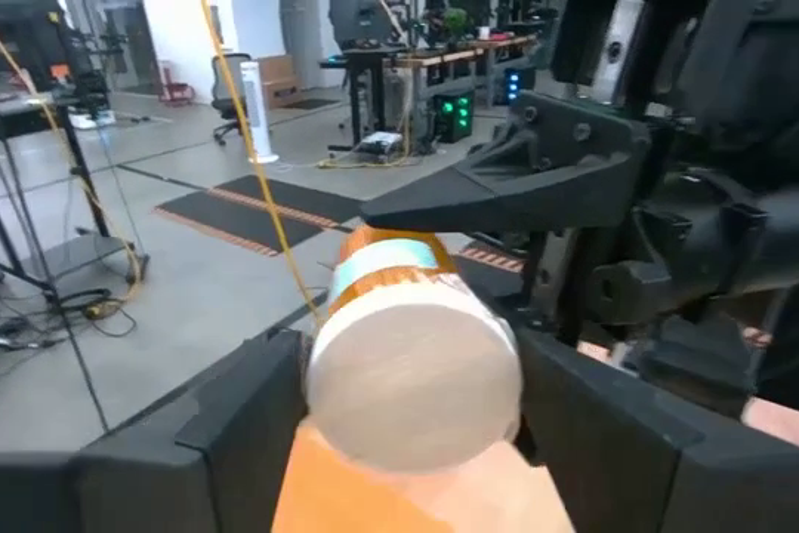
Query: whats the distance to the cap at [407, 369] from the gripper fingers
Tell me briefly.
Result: Around 0.5 inches to the cap at [407, 369].
